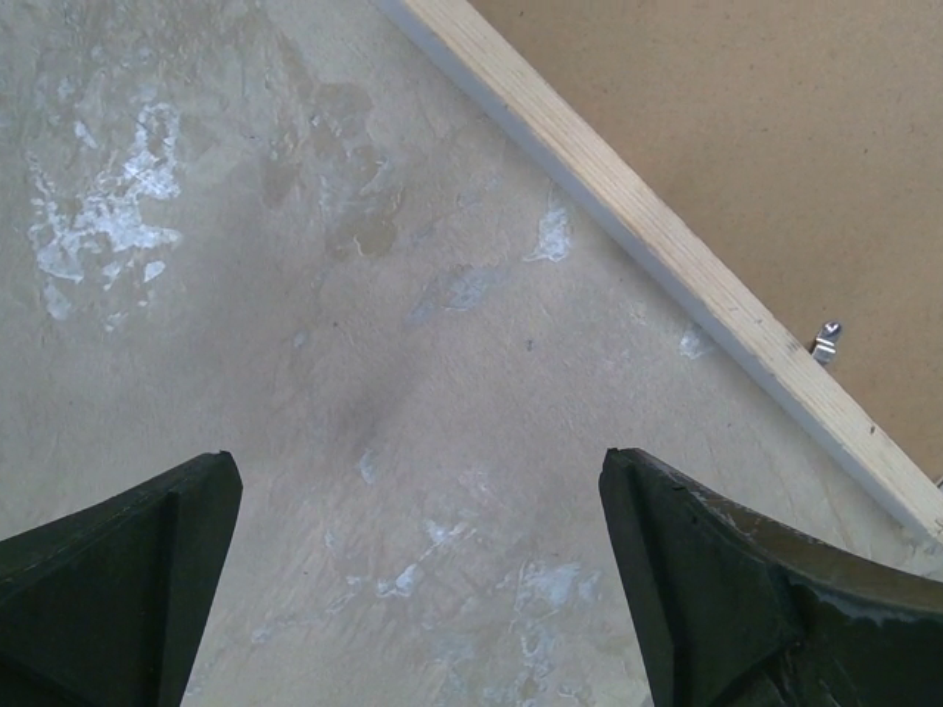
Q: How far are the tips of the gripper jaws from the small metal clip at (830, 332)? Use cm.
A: About 18.7 centimeters
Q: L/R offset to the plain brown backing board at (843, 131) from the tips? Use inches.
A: 6.0 inches right
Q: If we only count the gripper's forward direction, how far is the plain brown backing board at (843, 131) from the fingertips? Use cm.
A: About 13.9 centimeters
